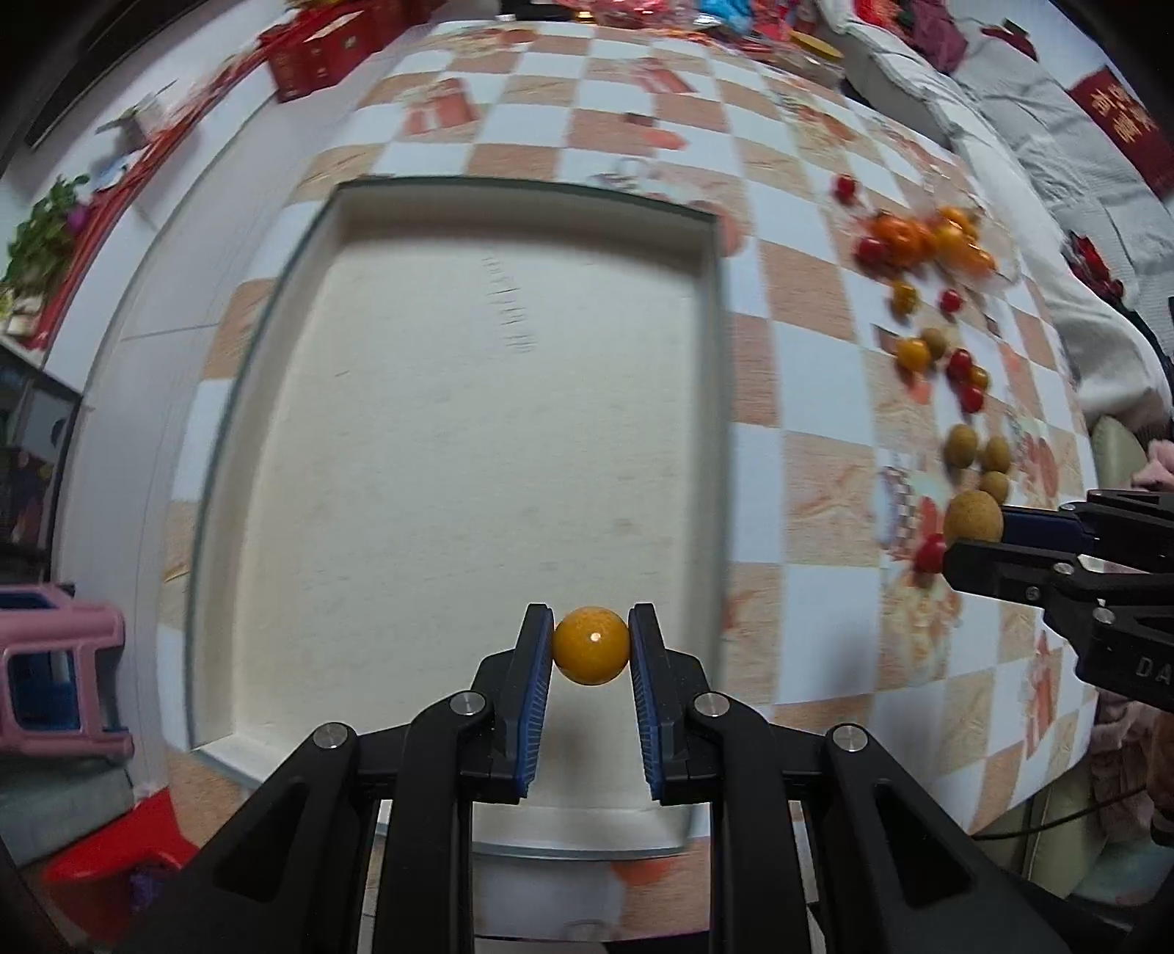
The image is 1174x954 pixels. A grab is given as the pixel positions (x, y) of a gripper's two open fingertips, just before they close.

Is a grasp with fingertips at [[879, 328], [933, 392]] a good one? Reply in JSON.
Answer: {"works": true}

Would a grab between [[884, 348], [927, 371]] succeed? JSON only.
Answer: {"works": true}

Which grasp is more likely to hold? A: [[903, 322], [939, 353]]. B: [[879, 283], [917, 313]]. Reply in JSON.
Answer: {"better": "B", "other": "misses"}

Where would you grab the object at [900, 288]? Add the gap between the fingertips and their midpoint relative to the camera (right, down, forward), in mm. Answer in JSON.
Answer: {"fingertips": [[890, 282], [908, 323]], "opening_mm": 35, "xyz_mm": [214, -138, 240]}

